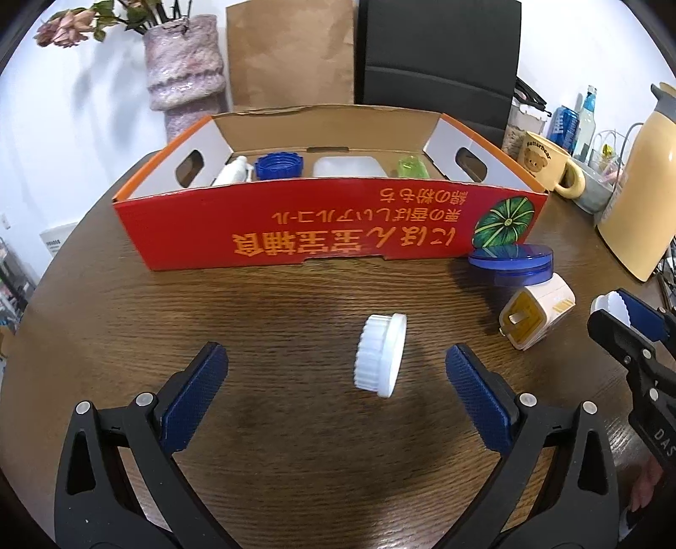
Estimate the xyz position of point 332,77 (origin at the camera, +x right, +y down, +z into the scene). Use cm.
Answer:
(-0.5, -28.5, 31.4)

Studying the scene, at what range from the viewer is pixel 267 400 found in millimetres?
118

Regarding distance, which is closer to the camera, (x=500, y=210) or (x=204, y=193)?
(x=204, y=193)

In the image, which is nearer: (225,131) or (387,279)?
(387,279)

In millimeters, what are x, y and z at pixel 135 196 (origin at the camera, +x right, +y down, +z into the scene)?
(-147, -53, 145)

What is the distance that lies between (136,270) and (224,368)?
151mm

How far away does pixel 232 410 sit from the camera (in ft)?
0.368

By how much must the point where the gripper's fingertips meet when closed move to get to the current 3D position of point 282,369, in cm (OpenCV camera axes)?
(-2.8, 2.0, 0.1)

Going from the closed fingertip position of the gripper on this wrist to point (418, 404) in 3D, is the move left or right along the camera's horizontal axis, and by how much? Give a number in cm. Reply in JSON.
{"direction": "right", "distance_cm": 4.3}

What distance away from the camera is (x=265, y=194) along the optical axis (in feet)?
0.445

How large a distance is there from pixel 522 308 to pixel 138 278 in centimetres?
28.2

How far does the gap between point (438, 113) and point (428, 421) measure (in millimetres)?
362

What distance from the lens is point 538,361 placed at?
12.8cm

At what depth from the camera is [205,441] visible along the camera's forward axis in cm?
9.8

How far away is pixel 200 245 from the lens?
160 mm

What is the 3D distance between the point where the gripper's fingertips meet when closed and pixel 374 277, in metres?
0.062

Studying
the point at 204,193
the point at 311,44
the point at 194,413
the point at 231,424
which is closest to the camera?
the point at 194,413

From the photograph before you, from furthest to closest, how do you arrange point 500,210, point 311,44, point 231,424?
point 311,44 > point 500,210 > point 231,424

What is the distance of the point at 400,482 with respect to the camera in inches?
3.49

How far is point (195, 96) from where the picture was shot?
27.6cm

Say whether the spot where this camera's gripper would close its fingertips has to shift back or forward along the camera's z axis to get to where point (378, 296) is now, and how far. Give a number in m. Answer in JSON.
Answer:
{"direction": "forward", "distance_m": 0.037}

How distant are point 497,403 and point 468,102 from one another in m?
0.414

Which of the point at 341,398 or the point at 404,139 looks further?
the point at 404,139

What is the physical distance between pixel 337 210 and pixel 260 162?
15.9cm

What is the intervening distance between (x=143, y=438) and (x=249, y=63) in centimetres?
45.3

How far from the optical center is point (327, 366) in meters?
0.134

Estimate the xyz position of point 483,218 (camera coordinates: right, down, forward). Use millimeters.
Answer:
(105, -35, 162)
